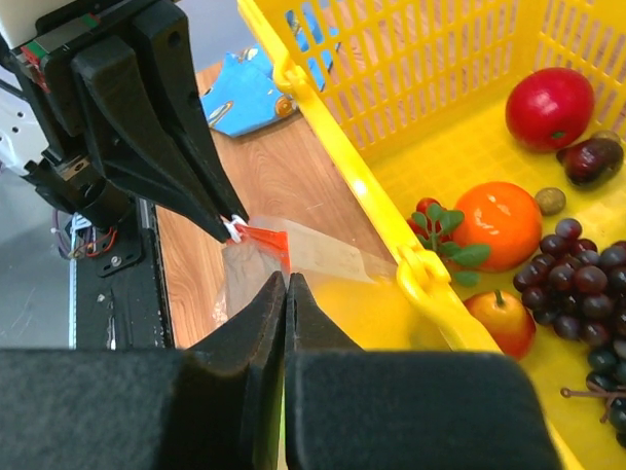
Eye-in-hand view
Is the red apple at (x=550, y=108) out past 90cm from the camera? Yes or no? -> No
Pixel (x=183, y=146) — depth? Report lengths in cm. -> 20.3cm
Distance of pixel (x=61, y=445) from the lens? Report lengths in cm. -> 2.9cm
